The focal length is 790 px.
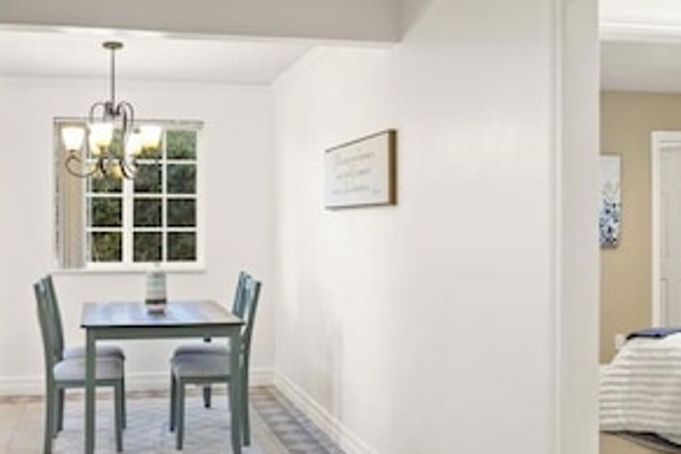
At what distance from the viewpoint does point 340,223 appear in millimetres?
4738

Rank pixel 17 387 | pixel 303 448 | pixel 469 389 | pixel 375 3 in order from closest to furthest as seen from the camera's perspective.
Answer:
pixel 469 389
pixel 375 3
pixel 303 448
pixel 17 387

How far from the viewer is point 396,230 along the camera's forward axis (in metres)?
3.87

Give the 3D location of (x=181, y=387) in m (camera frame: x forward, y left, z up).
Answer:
(4.48, 0.93, -0.93)

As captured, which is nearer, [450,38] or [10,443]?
[450,38]

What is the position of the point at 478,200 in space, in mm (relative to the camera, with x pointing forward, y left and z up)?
(3051, -505, 102)

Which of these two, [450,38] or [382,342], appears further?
[382,342]

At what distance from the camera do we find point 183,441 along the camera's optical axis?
14.9ft

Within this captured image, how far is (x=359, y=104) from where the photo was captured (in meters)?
4.43

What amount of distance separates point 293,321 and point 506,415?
3.14 meters

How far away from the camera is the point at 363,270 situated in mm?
4349

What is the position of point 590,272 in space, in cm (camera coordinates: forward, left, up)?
(259, -77, -14)

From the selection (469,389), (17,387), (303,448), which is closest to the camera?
(469,389)

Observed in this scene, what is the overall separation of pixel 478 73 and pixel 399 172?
89 centimetres

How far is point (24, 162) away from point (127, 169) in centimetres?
126

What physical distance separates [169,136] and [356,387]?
111 inches

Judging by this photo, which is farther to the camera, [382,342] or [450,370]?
[382,342]

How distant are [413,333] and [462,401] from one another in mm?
555

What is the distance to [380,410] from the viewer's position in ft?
13.4

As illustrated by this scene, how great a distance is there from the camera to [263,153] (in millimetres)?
6393

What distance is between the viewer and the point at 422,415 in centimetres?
357

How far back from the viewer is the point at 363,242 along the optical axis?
4335 mm

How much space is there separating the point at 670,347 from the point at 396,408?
197 centimetres
